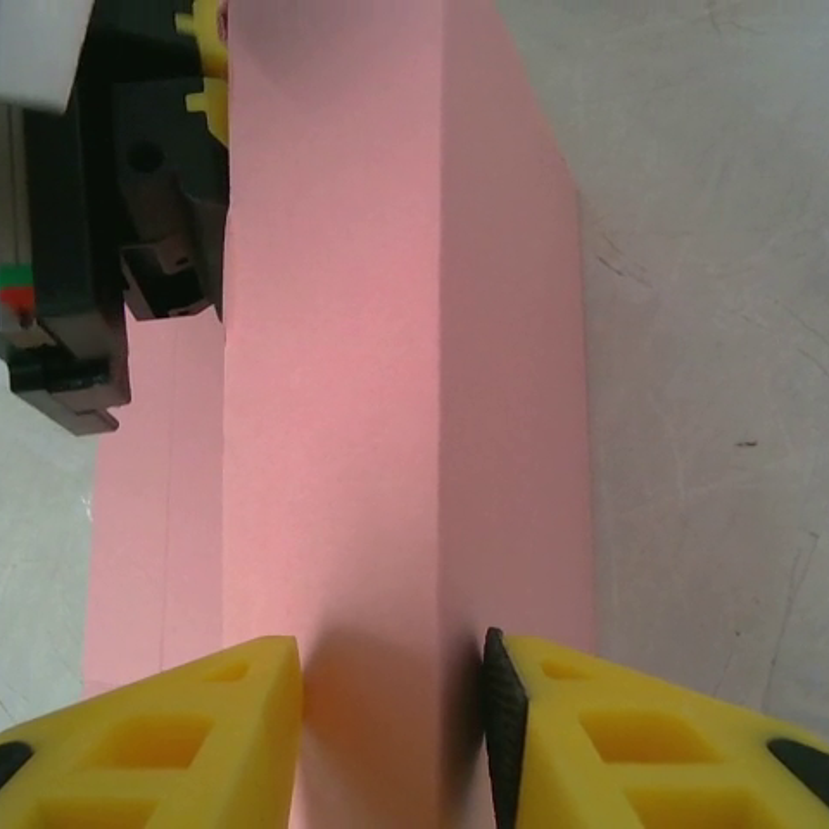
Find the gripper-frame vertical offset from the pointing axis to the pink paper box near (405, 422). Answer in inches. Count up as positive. 1.2
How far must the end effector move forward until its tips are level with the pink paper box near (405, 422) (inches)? 0.6
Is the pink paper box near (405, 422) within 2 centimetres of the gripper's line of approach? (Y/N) N
